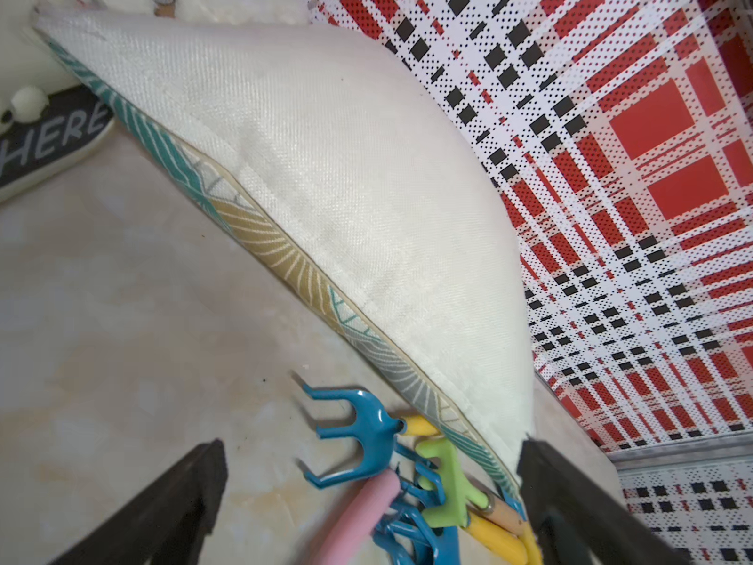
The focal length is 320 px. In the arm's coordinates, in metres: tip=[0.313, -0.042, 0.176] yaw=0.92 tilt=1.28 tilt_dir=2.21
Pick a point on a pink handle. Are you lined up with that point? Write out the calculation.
Pink handle: pixel (370, 504)
Going straight down, the gripper lands at: (180, 512)
Gap right in the image ≈ 0.133 m
Gap up in the image ≈ 0.012 m
Image right, in the arm's axes = (cos(yaw), sin(yaw)) = (cos(0.92), sin(0.92)) = (0.606, 0.796)
Image up, in the arm's axes = (-sin(yaw), cos(yaw)) = (-0.796, 0.606)
Move = gap right · image right + gap up · image up = 0.133 · (0.606, 0.796) + 0.012 · (-0.796, 0.606) = (0.071, 0.113) m
New position = tip + move = (0.313, -0.042) + (0.071, 0.113) = (0.384, 0.071) m
Distance to move = √(0.071² + 0.113²) = 0.133 m
Lined up (within 0.02 m)? 0.133 ≥ 0.02, so no
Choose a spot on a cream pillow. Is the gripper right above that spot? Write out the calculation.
Cream pillow: pixel (285, 120)
Going straight down, the gripper lands at: (180, 512)
Gap right in the image ≈ -0.050 m (as if seen from straight overhead; perspective puts the point's pixel right of the landing spot)
Gap up in the image ≈ 0.165 m
Image right, in the arm's axes = (cos(yaw), sin(yaw)) = (cos(0.92), sin(0.92)) = (0.606, 0.796)
Image up, in the arm's axes = (-sin(yaw), cos(yaw)) = (-0.796, 0.606)
Move = gap right · image right + gap up · image up = -0.050 · (0.606, 0.796) + 0.165 · (-0.796, 0.606) = (-0.162, 0.060) m
New position = tip + move = (0.313, -0.042) + (-0.162, 0.060) = (0.151, 0.018) m
Distance to move = √((-0.162)² + 0.060²) = 0.173 m
Lined up (within 0.02 m)? 0.173 ≥ 0.02, so no
